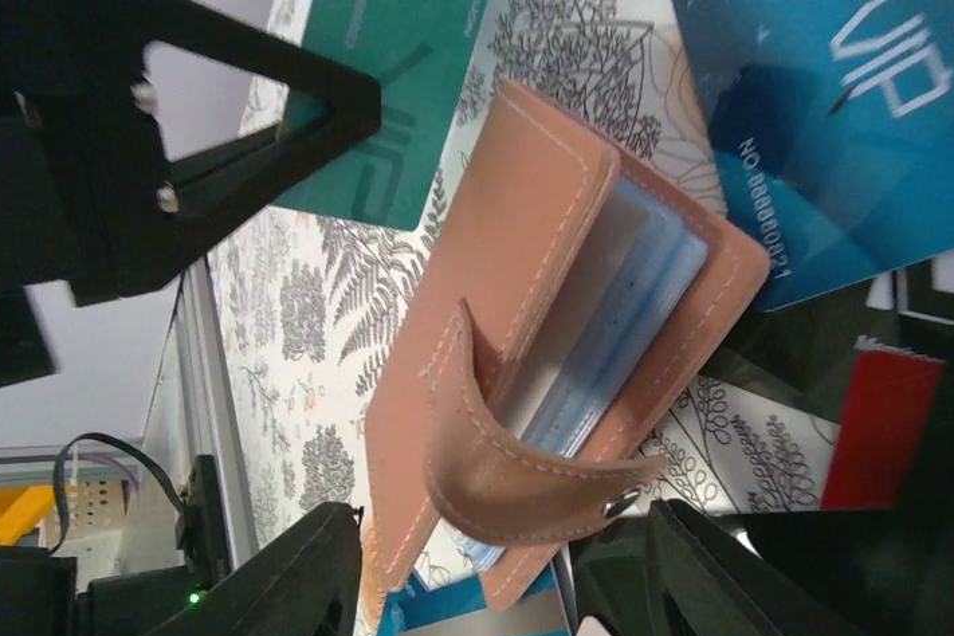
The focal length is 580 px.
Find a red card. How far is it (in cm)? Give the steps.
Position in the image: (895, 379)
Opposite edges: (863, 508), (901, 354)
Apparent size = √((901 - 863)² + (508 - 354)²) = 159 px
Actual size ≈ 2.4 cm
Distance from the camera = focal length × actual size / apparent size = 580 × 2.4 / 159 = 8.8 cm
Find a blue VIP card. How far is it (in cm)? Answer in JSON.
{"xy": [884, 101], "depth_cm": 8.7}
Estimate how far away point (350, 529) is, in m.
0.091
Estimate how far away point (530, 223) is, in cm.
10.0
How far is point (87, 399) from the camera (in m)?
0.588
